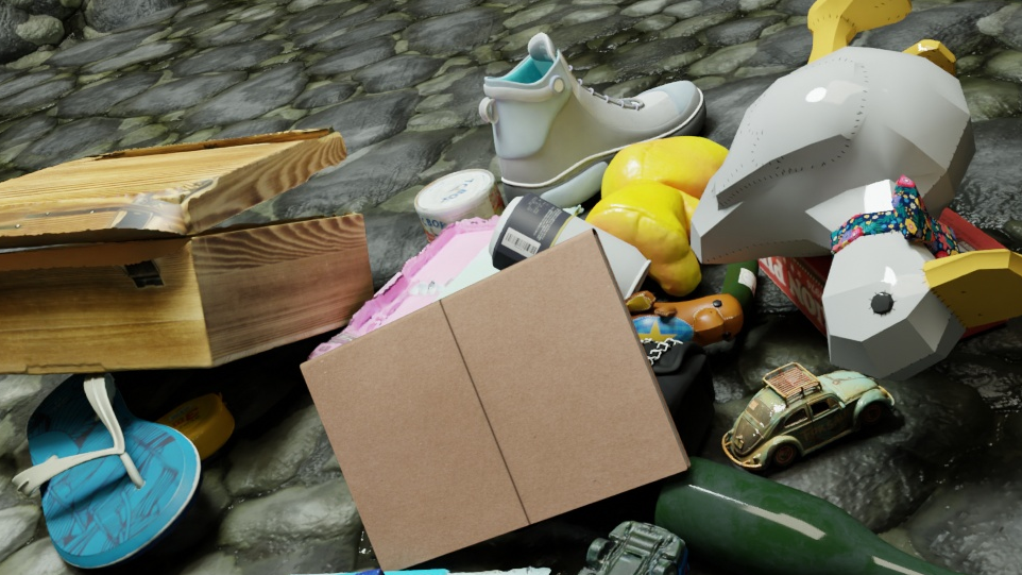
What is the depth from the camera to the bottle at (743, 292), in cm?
74.6
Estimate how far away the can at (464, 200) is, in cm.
97.5
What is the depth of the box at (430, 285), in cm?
82.5
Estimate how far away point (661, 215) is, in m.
0.80
